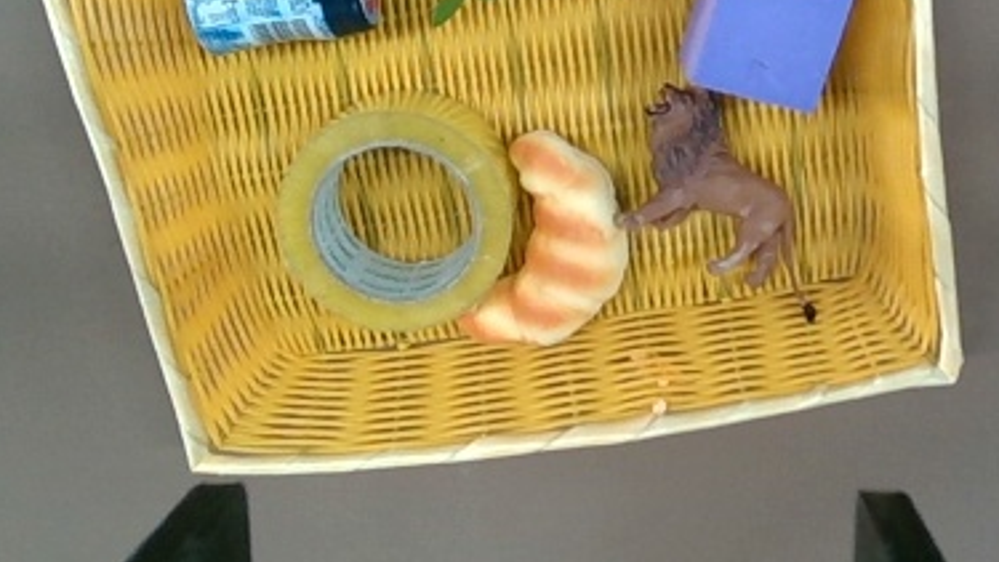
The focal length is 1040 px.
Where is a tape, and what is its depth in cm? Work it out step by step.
Pixel: (384, 294)
Edge pixels: (278, 214), (512, 214)
Size in pixels = 512 - 278 = 234 px
True size ≈ 11.1 cm
Depth = focal length · true size / size in pixels = 1040 · 11.1 / 234 = 49.3 cm
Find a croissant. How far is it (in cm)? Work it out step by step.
Pixel: (579, 249)
Edge pixels: (528, 343), (583, 154)
Size in pixels = √((583 - 528)² + (343 - 154)²) = 197 px
True size ≈ 10.1 cm
Depth = focal length · true size / size in pixels = 1040 · 10.1 / 197 = 53.3 cm
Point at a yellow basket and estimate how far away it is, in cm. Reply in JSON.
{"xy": [283, 387], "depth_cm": 55.3}
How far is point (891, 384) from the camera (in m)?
0.497
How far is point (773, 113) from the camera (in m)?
0.523
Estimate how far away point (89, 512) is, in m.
0.593
